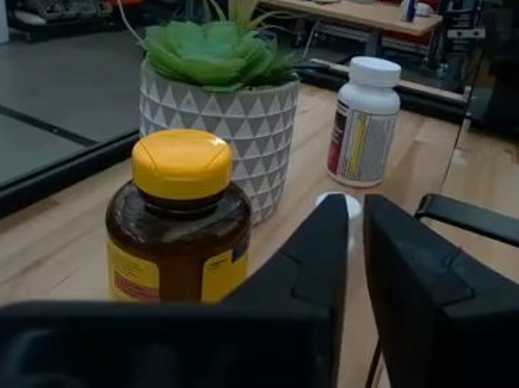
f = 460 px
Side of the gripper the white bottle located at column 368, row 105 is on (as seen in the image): right
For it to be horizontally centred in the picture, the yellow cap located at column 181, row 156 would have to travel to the right.
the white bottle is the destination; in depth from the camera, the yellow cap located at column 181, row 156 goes farther
